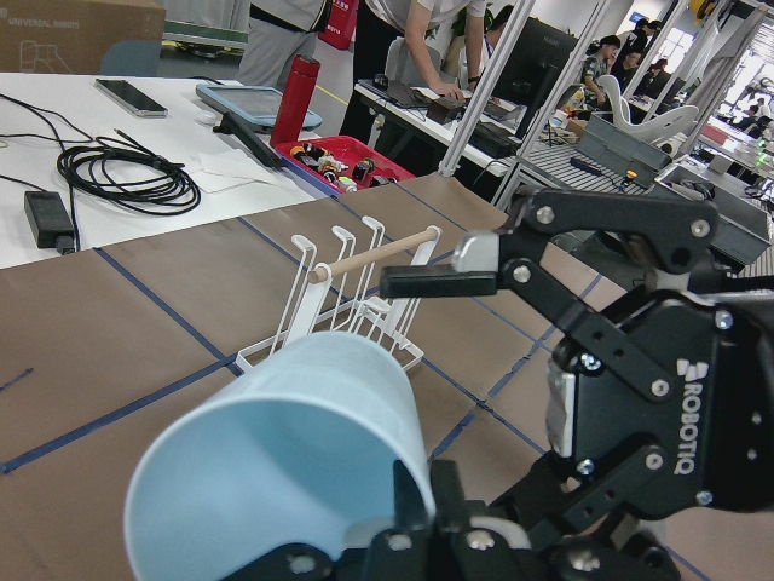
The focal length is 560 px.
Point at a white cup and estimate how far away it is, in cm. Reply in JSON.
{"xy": [283, 459], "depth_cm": 20.5}
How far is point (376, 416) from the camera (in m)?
0.145
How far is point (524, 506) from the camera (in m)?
0.206
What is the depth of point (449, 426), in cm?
69.5
